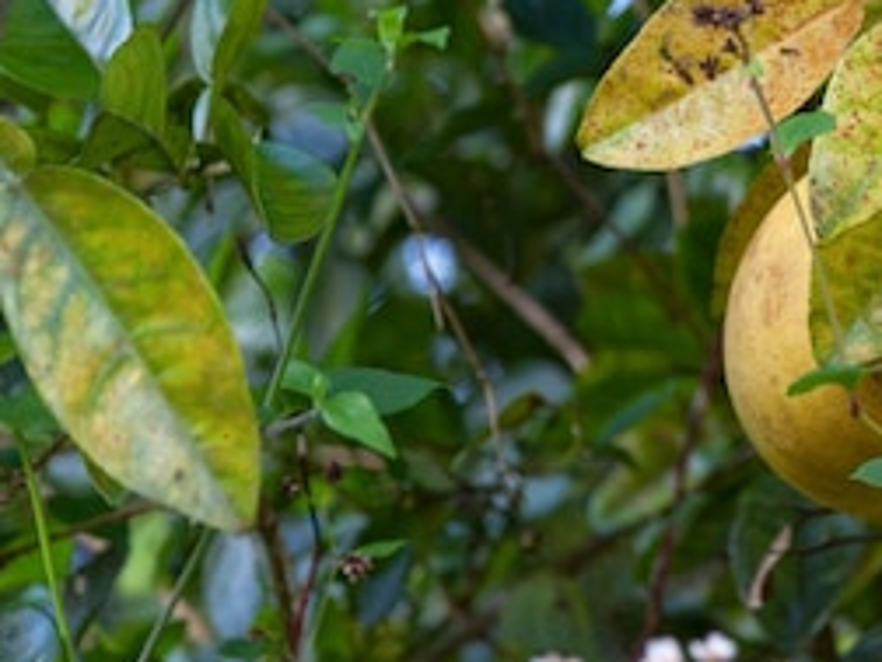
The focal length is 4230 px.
Operator: How wide is the green leaf at (127,345), for grasping purposes?
Robot: 6 cm.
Operator: Quick question, how long is the green leaf at (127,345)?
Robot: 12 cm.
Operator: Find the depth of the green leaf at (127,345).
Robot: 124 cm.
